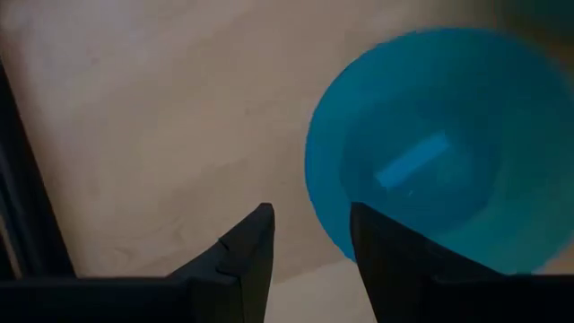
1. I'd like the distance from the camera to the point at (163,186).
~20.7 cm
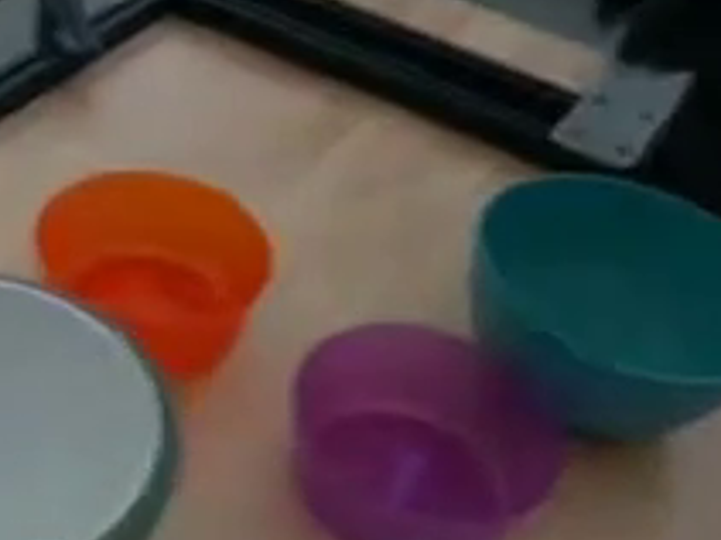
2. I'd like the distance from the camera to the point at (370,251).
~65.6 cm
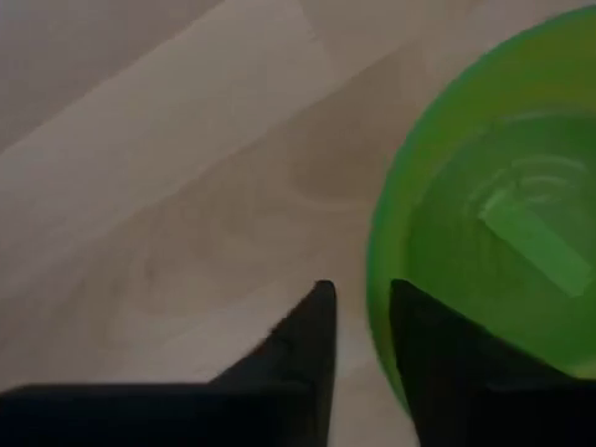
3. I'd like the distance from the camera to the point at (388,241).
~12.6 cm
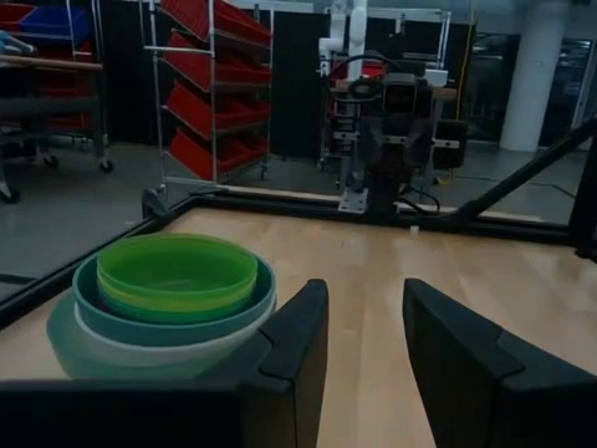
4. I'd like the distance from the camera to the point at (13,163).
~414.8 cm
